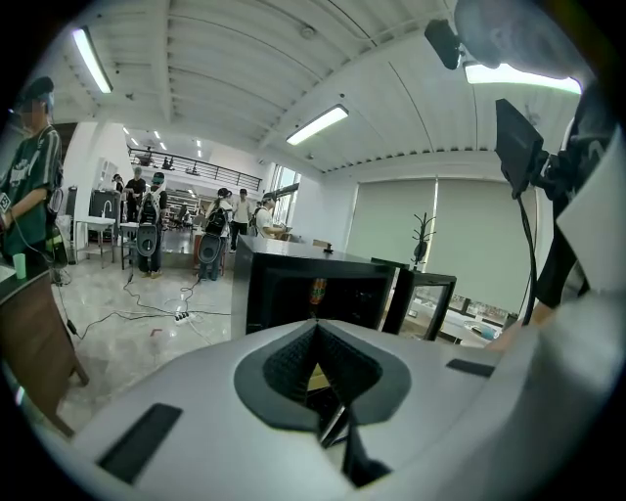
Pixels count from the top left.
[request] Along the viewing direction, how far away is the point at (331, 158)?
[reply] 9.5 feet
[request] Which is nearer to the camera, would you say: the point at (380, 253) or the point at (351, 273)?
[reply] The point at (351, 273)
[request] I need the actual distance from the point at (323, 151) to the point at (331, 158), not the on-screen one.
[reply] 0.9 feet
